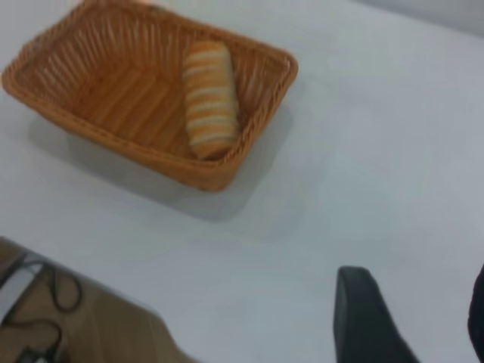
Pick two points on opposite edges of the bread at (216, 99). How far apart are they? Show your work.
True size: about 6.1 cm
Edges: (184, 101), (236, 98)
Apparent size = sqrt((236 - 184)^2 + (101 - 98)^2) = 52 px
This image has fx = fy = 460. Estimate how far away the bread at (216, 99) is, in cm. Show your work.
Depth = focal length * true size / apparent size = 460 * 6.1 / 52 = 54.0 cm
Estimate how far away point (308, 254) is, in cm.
49.0
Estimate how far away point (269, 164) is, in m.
0.558
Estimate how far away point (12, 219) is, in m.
0.513
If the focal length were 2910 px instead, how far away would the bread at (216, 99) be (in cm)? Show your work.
Depth = focal length * true size / apparent size = 2910 * 6.1 / 52 = 341.4 cm
